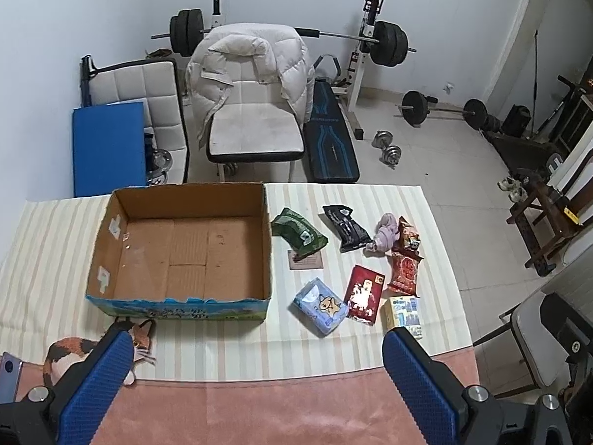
> If this were one lens of a stereo pair, which would show the smaller disparity between left and right images: the jacket near (289, 76) or the blue tissue pack near (320, 304)?
The jacket.
> If the jacket near (289, 76) and the red pack near (364, 294) were towed in a line straight toward the camera, would the red pack near (364, 294) be in front?
Yes.
> Is a rightward sweep from the image centre the one that risks meeting the yellow tissue pack near (403, 316)?
Yes.
> Using only one horizontal arrow key, which one, right or left, walks a crosshair from the yellow tissue pack near (403, 316) onto the jacket near (289, 76)?
Left.
